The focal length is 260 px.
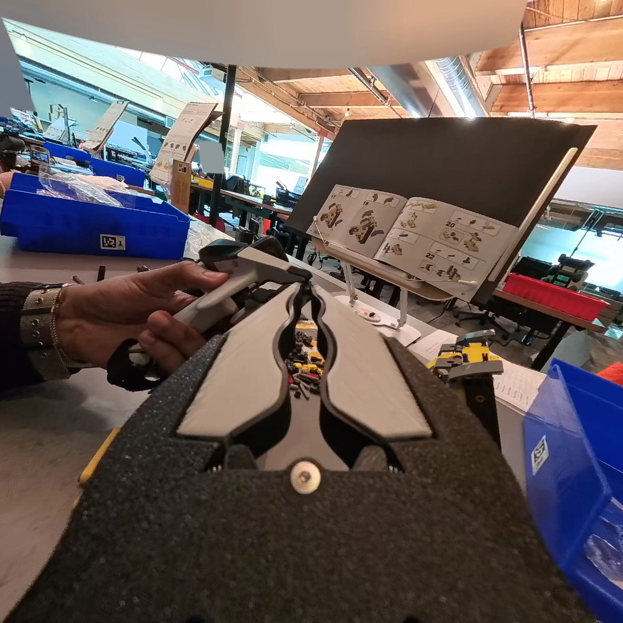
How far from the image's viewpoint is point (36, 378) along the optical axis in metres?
0.208

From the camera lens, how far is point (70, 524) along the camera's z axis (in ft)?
0.160

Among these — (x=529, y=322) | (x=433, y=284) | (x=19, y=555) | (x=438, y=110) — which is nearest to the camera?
(x=19, y=555)

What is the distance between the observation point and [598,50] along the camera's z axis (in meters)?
2.835

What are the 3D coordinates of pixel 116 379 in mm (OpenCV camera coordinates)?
(-148, 52, 199)

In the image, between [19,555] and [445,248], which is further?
[445,248]

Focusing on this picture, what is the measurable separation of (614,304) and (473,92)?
435.3 cm

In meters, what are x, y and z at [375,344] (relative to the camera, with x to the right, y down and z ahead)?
(0.023, 0.012, 0.092)

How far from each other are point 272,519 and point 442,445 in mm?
41

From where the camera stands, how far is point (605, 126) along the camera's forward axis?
14.074ft

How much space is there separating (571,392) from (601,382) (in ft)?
0.109

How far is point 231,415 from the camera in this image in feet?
0.223

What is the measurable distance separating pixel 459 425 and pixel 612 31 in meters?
5.071

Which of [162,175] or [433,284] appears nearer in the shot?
[433,284]

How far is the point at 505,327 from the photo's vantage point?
3.859 metres

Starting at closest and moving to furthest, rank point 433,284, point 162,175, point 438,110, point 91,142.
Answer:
point 433,284 < point 162,175 < point 91,142 < point 438,110

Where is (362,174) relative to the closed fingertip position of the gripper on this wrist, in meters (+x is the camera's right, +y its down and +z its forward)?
(0.107, -0.272, 0.395)

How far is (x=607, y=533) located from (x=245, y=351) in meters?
0.376

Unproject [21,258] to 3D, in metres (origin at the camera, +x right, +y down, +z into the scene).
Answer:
(-0.478, -0.087, 0.431)

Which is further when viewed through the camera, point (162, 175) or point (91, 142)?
point (91, 142)

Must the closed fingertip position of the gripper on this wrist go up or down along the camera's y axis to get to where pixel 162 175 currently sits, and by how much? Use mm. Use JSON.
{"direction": "up", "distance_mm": 664}

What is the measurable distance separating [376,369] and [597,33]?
5.091 metres

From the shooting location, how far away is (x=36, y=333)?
0.635 feet

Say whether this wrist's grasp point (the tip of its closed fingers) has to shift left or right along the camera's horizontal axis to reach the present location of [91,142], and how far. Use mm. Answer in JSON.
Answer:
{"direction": "left", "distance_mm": 1614}

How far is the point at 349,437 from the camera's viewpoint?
0.234 ft

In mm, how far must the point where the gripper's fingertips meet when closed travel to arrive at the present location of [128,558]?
127

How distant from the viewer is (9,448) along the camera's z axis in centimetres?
18.3
